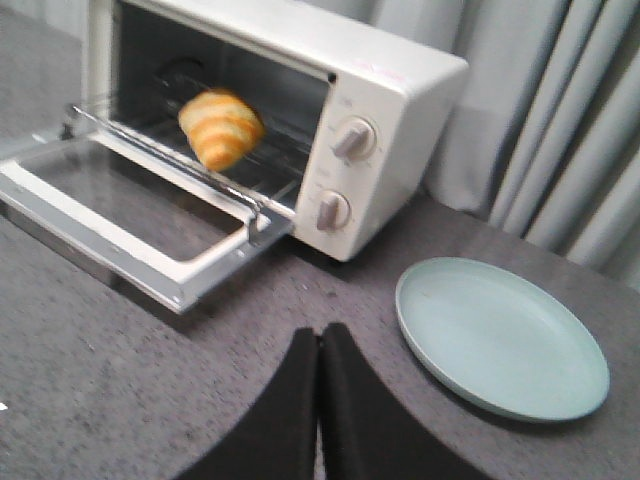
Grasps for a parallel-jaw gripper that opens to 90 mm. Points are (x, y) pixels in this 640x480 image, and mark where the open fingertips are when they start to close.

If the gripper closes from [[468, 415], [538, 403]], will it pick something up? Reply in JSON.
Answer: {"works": false, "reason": "finger_hits_object"}

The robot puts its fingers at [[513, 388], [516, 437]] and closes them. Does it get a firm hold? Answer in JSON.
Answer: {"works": true}

